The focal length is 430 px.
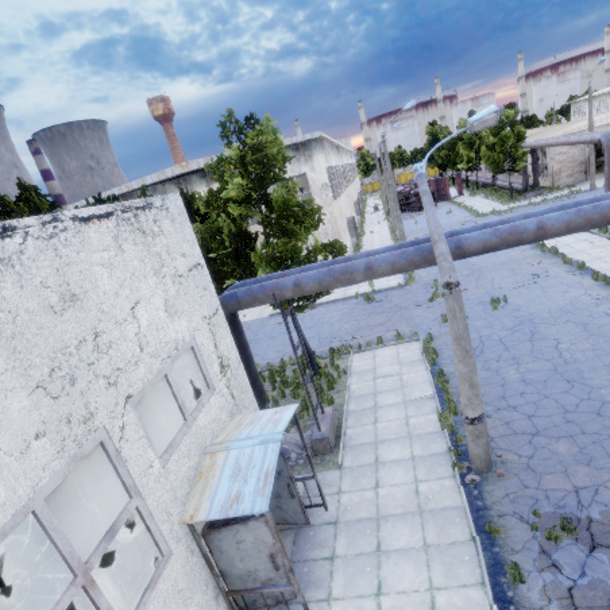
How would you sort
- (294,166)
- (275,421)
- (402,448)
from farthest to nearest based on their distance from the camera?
1. (294,166)
2. (402,448)
3. (275,421)

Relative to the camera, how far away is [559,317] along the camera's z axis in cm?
1681

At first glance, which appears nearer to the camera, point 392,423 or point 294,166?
point 392,423

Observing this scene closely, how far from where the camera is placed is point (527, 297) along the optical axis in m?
19.7

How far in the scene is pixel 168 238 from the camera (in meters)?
9.20

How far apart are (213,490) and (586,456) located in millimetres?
8542

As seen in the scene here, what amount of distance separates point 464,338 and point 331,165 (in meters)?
30.2

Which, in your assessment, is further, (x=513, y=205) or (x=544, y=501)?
(x=513, y=205)

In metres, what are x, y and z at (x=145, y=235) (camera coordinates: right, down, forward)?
(-2.92, -1.24, 8.38)

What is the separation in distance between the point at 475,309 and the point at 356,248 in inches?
945

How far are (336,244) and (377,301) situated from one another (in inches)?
372

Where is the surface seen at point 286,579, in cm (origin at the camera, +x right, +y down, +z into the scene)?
(-35, 536, 793)

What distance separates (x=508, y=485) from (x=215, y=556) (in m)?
6.63

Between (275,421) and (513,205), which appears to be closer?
(275,421)

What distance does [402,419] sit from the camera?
13.2 m

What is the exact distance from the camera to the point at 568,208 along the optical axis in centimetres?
1065

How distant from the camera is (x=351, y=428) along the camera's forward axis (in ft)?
44.3

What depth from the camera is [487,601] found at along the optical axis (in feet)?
22.9

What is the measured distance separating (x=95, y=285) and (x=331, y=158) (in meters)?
34.5

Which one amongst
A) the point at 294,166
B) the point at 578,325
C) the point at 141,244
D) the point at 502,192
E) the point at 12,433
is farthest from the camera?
the point at 502,192

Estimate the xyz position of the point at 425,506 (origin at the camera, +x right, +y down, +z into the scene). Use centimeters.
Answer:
(284, 472, 949)

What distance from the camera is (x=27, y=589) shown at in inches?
417

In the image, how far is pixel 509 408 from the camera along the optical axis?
478 inches
